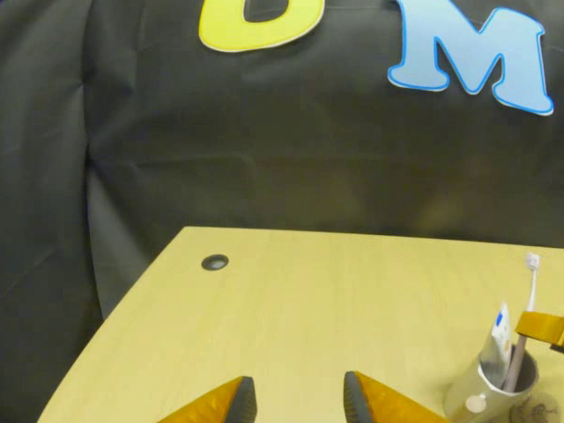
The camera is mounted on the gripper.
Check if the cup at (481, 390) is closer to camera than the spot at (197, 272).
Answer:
yes
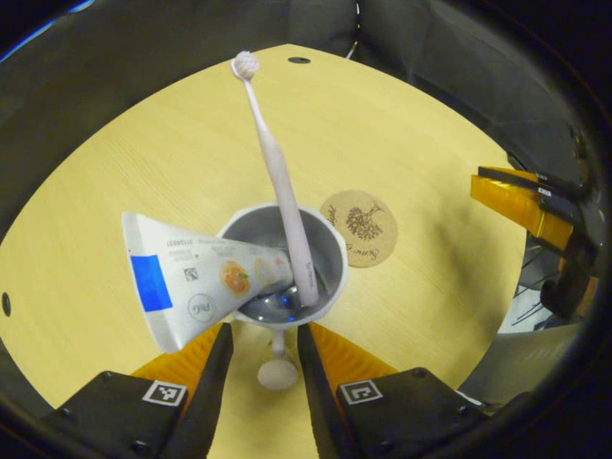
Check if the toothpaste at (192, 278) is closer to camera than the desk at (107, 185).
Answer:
yes
